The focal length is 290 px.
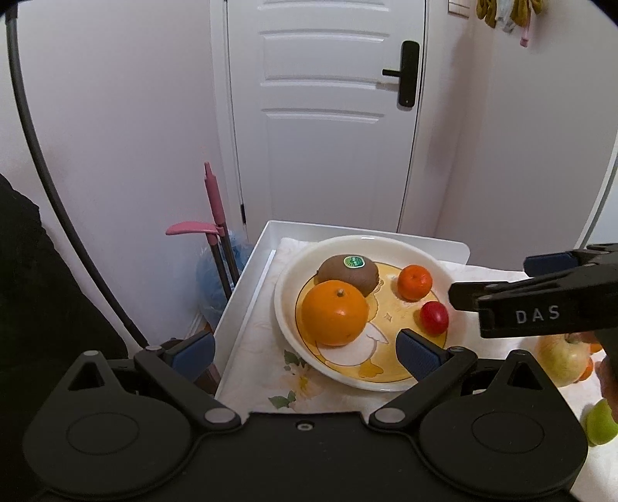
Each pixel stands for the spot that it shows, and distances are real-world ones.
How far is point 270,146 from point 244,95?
254mm

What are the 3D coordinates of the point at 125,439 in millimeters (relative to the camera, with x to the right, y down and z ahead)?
(-39, 37, 45)

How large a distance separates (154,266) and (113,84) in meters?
0.551

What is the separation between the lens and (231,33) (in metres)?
0.817

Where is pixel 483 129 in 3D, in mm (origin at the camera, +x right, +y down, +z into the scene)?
(591, -459, 742)

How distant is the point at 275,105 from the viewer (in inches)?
40.03

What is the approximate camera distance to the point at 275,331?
270 mm

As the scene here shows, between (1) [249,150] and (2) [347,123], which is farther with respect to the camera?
(1) [249,150]

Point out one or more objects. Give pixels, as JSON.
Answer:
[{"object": "apple", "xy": [559, 359]}, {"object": "green fruit", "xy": [600, 423]}]

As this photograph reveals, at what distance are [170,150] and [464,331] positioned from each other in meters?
0.911

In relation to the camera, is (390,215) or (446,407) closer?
(446,407)

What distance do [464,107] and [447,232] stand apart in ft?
1.773

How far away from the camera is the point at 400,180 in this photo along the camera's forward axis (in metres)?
1.142

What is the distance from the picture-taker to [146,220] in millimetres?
739

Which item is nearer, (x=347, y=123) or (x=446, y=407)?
(x=446, y=407)

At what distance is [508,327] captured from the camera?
10.7 cm

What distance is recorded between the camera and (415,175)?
1116mm

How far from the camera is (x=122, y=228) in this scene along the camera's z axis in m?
0.640
